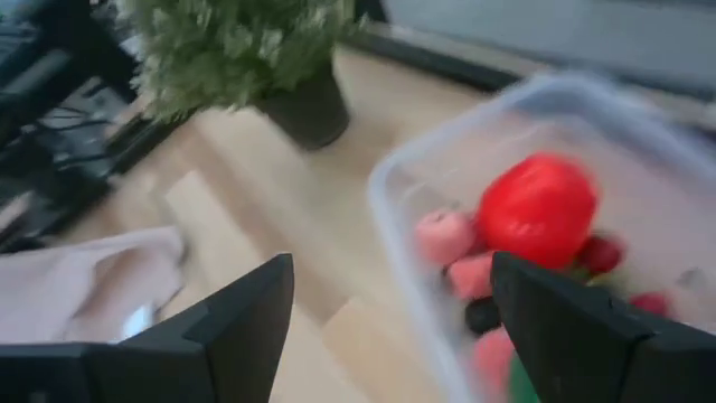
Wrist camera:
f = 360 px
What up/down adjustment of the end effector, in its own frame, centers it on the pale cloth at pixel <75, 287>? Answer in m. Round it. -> 0.15 metres down
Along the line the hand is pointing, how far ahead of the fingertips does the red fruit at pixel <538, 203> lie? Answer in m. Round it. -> 0.05 metres
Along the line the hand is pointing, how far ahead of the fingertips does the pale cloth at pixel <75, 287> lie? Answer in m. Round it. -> 0.20 metres
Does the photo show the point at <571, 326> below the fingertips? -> Yes
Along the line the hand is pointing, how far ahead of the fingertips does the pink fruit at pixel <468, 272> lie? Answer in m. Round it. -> 0.06 metres
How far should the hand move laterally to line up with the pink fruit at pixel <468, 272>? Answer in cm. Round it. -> 4 centimetres to the right
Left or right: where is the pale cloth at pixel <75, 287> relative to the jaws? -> Left
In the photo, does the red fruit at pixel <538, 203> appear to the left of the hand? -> No
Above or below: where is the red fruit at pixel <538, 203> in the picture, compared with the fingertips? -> Above
